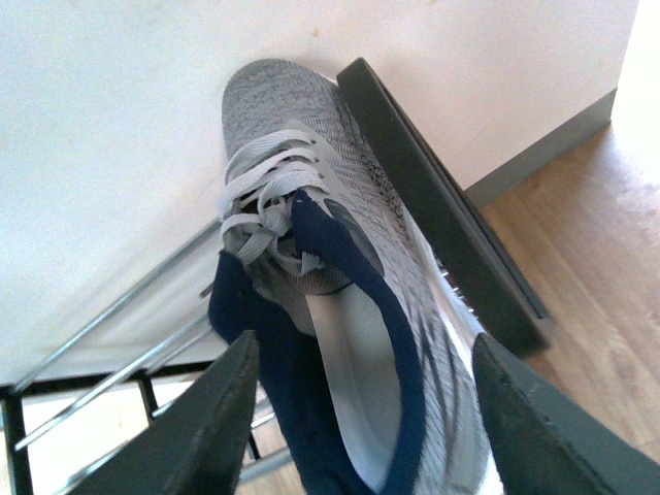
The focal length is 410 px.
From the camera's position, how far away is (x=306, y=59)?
0.879 ft

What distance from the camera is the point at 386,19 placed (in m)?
0.272

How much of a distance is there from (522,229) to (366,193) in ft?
2.072

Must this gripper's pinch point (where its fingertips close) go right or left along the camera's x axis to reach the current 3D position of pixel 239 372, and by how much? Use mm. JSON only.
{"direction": "left", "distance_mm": 26}

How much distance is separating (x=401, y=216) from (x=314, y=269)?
0.048 m

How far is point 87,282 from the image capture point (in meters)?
0.363

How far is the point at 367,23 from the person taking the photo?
26.7 cm

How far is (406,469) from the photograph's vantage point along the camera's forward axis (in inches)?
4.72

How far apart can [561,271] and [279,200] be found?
0.684 meters

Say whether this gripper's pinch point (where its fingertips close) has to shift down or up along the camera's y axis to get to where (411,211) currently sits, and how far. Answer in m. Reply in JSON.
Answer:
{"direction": "up", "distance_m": 0.041}

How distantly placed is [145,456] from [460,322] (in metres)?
0.140

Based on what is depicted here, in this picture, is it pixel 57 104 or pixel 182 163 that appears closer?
pixel 57 104

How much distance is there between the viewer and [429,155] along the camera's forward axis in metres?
0.196

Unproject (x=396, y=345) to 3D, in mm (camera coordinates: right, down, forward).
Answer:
(23, 32, 140)

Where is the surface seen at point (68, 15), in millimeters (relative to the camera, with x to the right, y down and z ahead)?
(-120, -109, 187)

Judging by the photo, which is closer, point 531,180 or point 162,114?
point 162,114

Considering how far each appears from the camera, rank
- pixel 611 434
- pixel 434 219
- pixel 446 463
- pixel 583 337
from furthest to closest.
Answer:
pixel 583 337 → pixel 434 219 → pixel 446 463 → pixel 611 434

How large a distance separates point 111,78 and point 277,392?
0.190 metres

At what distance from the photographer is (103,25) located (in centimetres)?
19.7

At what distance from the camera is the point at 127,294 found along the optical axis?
0.398 meters

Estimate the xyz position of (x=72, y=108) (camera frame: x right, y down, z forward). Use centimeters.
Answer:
(-14.2, -8.0, 22.5)

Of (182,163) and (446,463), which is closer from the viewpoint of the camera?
(446,463)

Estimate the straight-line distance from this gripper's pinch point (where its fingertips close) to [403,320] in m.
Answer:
0.045

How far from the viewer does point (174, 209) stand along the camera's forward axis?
333mm

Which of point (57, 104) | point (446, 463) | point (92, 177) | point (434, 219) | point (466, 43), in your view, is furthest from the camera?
point (466, 43)

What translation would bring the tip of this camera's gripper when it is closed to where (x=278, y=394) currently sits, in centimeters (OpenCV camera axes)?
(-2.6, 2.8, 4.4)
